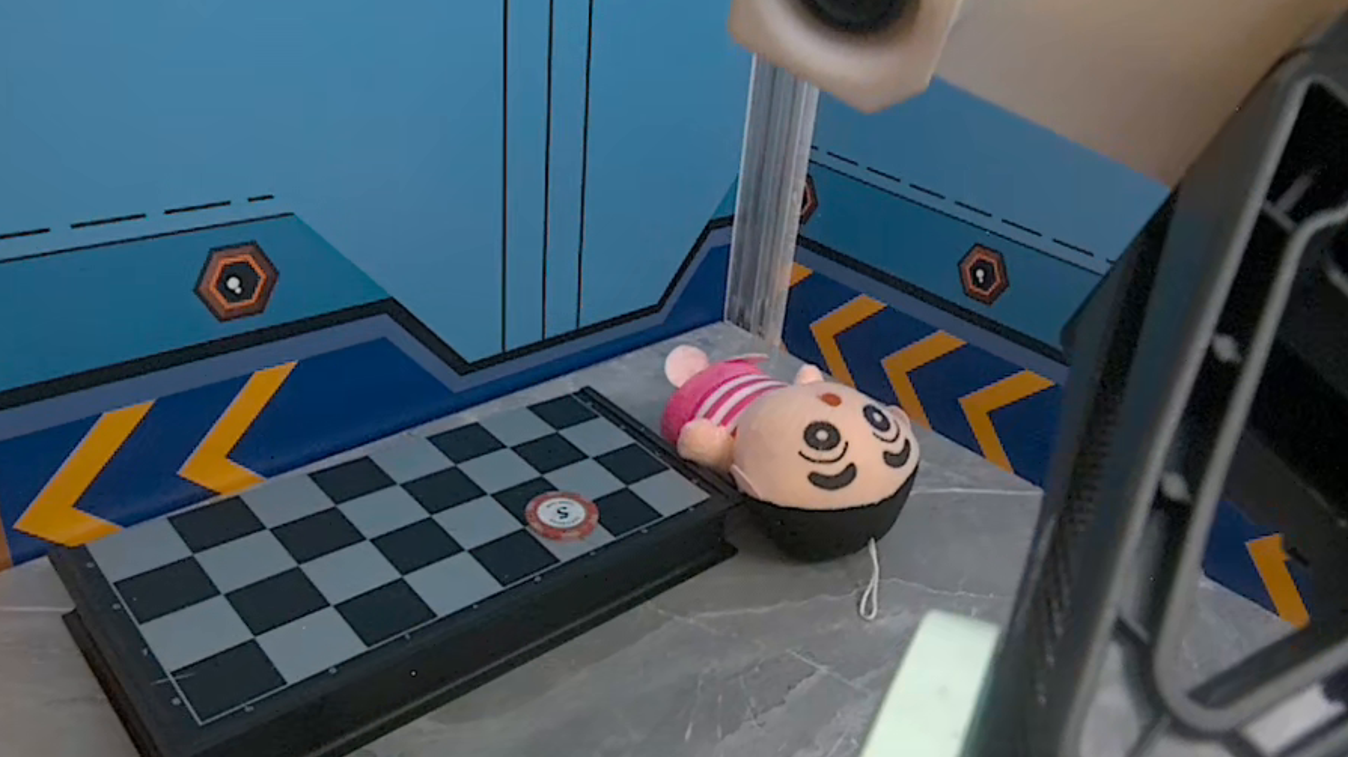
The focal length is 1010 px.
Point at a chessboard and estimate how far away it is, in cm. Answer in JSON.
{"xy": [295, 613], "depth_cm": 47.8}
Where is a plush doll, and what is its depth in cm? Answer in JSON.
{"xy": [808, 444], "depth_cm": 59.7}
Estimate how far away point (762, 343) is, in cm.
90.0
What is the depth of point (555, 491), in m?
0.593
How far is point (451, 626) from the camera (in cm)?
48.7
